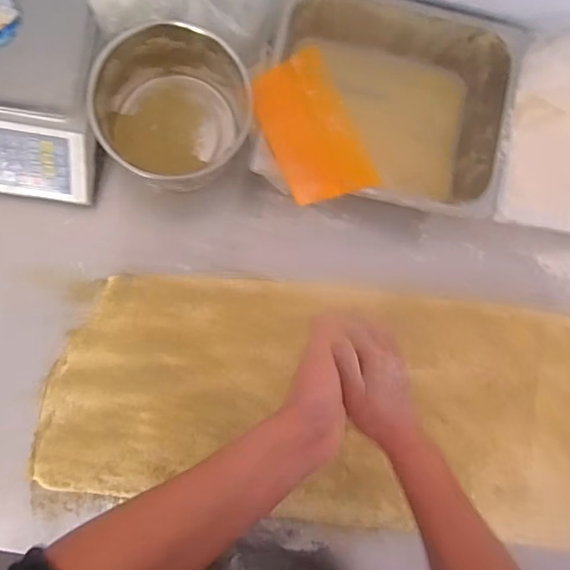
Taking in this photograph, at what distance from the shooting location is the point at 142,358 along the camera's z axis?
657 millimetres

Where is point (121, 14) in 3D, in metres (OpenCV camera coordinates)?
(-0.197, -0.324, 0.568)

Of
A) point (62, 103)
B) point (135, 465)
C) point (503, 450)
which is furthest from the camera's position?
point (503, 450)

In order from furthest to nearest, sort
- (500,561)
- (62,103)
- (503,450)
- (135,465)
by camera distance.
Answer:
(503,450), (135,465), (62,103), (500,561)

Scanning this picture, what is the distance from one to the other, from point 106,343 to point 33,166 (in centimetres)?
25.5

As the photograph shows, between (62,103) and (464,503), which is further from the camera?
(62,103)

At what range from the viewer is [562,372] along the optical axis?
75.7 centimetres

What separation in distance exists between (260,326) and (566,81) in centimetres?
51.6

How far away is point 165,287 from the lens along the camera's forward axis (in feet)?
2.175

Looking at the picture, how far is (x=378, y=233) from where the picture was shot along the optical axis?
73.8 centimetres

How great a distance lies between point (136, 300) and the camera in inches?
25.94

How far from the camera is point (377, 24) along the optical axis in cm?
69.5

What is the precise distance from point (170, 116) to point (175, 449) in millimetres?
474

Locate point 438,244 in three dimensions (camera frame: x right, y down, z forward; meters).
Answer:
(0.226, -0.061, 0.757)

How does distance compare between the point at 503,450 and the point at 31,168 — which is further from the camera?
the point at 503,450

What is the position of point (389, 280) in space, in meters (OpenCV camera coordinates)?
(0.151, -0.007, 0.741)

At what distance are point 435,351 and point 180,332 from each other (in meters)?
0.366

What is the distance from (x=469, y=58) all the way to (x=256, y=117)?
365 mm

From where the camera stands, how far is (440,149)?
30.14 inches

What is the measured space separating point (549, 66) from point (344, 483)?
621mm

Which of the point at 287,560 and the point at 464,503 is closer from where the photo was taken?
the point at 464,503

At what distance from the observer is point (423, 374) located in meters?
0.728

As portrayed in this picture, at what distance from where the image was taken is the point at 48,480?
621 mm
